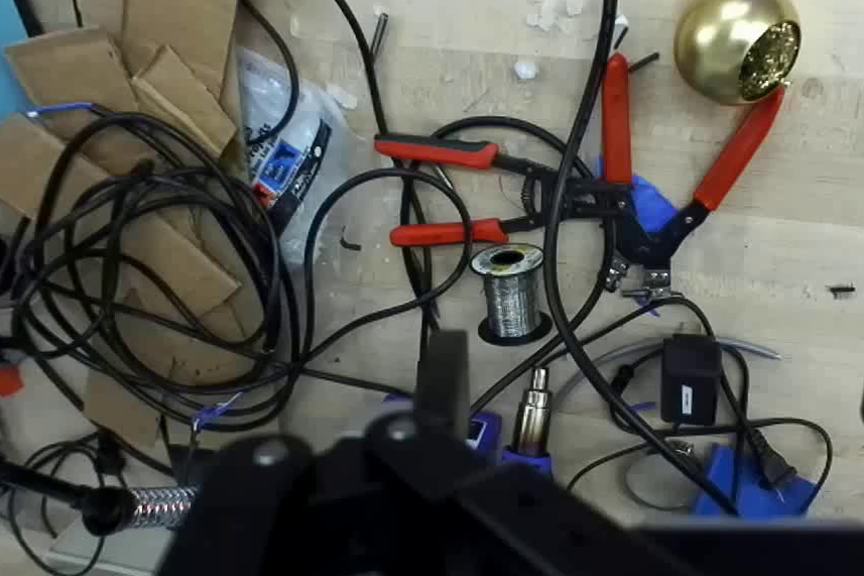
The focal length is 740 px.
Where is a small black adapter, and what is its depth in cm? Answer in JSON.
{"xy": [691, 375], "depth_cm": 48.9}
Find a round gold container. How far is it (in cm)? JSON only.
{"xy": [723, 27], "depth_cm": 37.9}
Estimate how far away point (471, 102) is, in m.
0.488
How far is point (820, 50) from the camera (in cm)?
43.0
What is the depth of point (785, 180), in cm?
46.9
